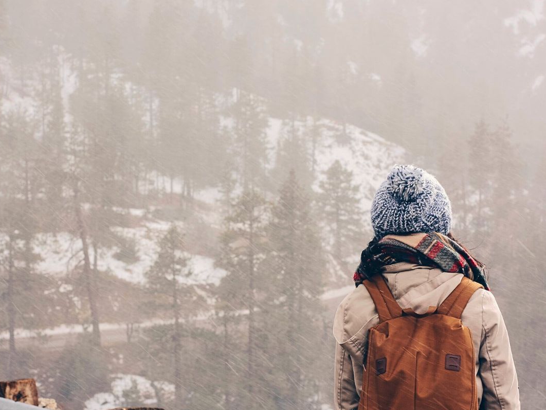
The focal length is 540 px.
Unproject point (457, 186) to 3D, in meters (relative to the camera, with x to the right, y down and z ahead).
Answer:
(15.59, -1.56, 44.94)

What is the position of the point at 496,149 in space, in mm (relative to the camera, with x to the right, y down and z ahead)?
(18701, -4607, 44495)

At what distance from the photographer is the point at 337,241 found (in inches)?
1713

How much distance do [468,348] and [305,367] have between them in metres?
31.1

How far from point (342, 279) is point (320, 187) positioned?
7766mm

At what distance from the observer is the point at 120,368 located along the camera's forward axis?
32487 millimetres

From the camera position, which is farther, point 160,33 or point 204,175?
point 160,33

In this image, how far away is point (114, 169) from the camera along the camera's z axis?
42270 millimetres

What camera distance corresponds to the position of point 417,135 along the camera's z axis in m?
64.8

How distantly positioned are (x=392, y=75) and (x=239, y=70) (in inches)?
923

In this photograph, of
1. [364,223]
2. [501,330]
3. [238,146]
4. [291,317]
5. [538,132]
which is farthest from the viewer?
[538,132]

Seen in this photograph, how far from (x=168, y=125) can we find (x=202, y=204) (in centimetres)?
968

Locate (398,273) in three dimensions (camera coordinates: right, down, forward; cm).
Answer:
(40, 22, 170)

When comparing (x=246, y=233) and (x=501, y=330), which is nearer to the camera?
(x=501, y=330)

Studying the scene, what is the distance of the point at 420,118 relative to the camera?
68.1 meters

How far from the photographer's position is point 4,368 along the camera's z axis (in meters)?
32.0

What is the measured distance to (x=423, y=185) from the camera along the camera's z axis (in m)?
1.76

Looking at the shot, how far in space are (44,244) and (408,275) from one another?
40.3 metres

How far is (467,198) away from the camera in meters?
43.7

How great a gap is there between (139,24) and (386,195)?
76721mm

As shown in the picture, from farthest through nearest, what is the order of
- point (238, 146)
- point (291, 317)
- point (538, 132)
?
1. point (538, 132)
2. point (238, 146)
3. point (291, 317)

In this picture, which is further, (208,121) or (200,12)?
(200,12)

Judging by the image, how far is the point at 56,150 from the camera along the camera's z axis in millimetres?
43670
